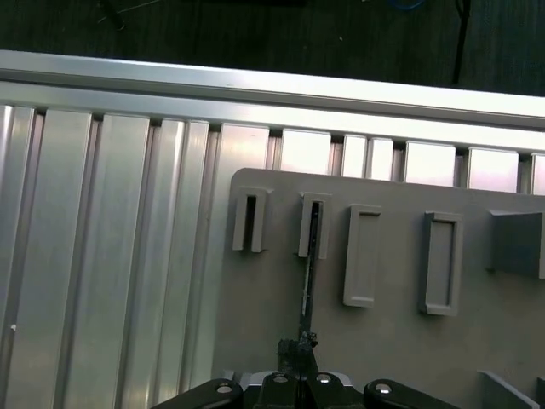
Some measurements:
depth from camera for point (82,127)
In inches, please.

The depth is 8.7 inches.

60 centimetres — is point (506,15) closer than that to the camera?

No.

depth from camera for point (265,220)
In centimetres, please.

19.4 centimetres.

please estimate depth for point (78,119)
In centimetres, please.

22.1 centimetres or so.

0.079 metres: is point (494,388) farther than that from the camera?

Yes.

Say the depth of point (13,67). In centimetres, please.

Roughly 22.2 centimetres.

